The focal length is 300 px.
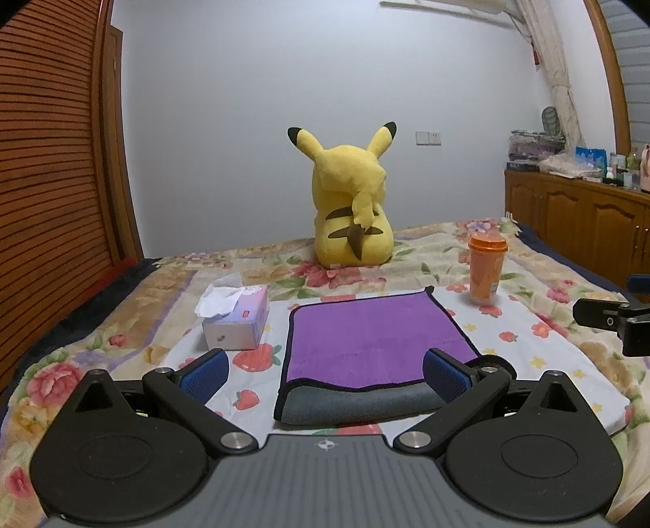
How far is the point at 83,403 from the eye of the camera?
0.064 m

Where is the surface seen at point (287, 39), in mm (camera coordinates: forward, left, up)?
(1387, 248, 1472)

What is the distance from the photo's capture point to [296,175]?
172.3 centimetres

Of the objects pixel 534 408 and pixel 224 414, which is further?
pixel 224 414

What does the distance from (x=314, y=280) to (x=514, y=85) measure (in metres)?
2.074

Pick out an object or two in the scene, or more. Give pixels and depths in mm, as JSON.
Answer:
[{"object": "towel", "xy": [374, 337], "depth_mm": 485}, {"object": "bed", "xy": [133, 300], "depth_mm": 666}]

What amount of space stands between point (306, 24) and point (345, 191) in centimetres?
146.4

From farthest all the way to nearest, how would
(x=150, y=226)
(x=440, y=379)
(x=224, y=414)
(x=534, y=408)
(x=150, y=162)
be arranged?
(x=150, y=226) → (x=150, y=162) → (x=224, y=414) → (x=440, y=379) → (x=534, y=408)

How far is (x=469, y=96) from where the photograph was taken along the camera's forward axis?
1557mm

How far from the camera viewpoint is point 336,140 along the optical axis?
5.457 feet

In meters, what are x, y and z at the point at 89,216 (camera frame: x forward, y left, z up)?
(0.684, 0.721, 0.196)

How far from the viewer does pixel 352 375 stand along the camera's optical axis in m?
0.402

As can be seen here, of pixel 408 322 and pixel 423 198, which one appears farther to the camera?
pixel 423 198

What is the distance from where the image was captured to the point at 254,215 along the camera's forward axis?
179.5 cm

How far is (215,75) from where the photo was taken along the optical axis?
143.7 cm

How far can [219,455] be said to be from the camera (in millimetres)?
56

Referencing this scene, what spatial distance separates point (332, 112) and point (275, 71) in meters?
0.440

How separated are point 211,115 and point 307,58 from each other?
67.9cm
